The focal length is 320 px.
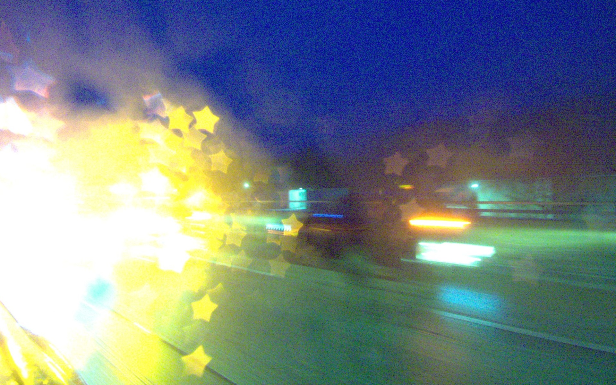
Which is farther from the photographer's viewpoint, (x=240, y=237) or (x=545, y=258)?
(x=240, y=237)

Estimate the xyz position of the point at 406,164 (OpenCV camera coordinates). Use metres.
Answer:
(12.41, -3.10, 38.38)

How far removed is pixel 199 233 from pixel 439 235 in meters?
4.51

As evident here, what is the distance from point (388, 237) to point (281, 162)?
61959mm

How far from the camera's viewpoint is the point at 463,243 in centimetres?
456

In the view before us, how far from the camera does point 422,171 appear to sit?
3859 cm

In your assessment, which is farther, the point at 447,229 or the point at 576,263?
the point at 576,263

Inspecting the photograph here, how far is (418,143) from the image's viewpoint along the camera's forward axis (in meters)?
39.6

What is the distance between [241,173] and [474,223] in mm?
76845

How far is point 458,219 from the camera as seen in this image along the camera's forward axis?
4.63 meters

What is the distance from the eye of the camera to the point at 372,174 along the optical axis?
44.7 meters

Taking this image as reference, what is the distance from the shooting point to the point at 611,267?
5247 mm

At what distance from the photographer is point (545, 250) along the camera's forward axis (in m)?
5.88

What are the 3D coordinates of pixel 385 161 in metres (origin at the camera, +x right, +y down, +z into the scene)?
(9.82, -3.50, 38.25)

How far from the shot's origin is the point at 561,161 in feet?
96.1

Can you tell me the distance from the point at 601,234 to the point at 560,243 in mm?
584

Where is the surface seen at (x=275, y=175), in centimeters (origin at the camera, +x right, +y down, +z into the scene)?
(-574, -329, 6701)

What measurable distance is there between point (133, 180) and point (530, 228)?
118 feet

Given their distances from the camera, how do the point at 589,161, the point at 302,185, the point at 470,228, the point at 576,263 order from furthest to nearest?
the point at 302,185
the point at 589,161
the point at 576,263
the point at 470,228

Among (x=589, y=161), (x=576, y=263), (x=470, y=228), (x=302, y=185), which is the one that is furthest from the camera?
(x=302, y=185)

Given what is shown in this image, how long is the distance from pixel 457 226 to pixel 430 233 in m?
0.37

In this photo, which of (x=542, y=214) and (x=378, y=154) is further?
(x=378, y=154)

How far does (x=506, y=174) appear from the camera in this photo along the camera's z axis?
4301 cm
